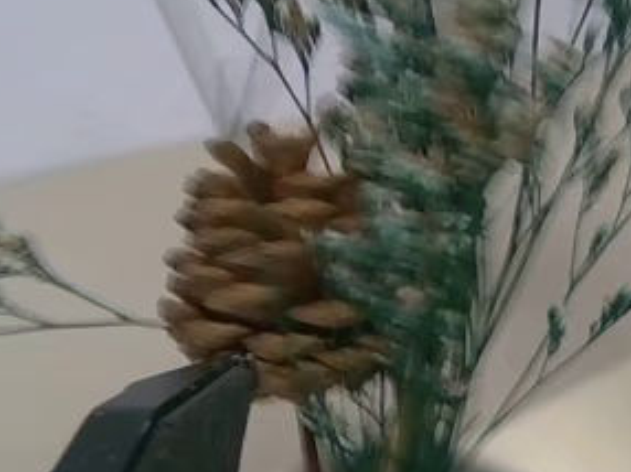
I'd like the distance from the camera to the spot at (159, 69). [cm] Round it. The depth is 64 cm.
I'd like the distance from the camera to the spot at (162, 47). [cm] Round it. The depth is 63 cm.
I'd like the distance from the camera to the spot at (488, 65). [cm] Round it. The depth is 11 cm.
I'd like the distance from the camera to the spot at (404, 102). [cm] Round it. The depth is 11 cm.
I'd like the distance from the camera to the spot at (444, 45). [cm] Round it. The depth is 11 cm.
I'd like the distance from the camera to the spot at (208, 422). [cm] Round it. The depth is 9 cm.
